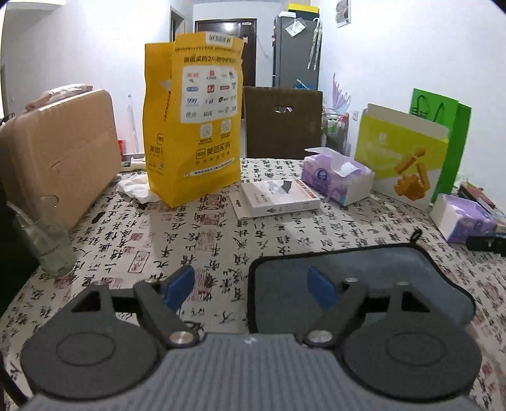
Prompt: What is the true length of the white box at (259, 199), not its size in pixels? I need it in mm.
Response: 159mm

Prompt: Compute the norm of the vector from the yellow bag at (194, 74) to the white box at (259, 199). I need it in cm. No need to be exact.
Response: 24cm

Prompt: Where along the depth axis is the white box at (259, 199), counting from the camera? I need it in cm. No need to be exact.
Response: 43cm

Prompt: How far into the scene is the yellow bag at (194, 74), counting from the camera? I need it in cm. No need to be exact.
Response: 32cm

